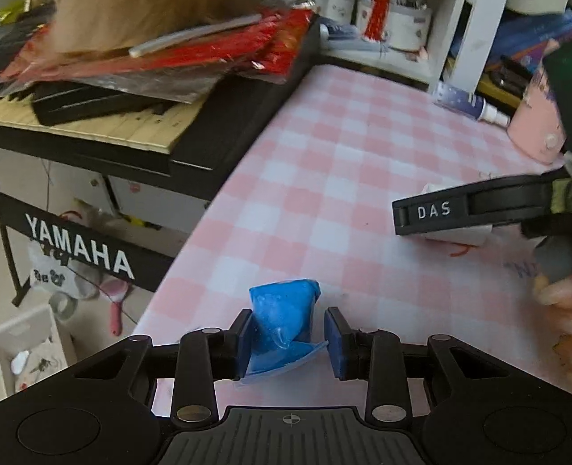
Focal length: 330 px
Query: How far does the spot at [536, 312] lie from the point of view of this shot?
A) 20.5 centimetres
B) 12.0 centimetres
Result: A)
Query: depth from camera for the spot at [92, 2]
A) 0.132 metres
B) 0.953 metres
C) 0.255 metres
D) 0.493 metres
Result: C)
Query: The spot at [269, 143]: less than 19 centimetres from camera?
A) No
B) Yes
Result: A)
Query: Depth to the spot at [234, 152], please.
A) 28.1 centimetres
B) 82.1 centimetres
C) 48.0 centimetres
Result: A)
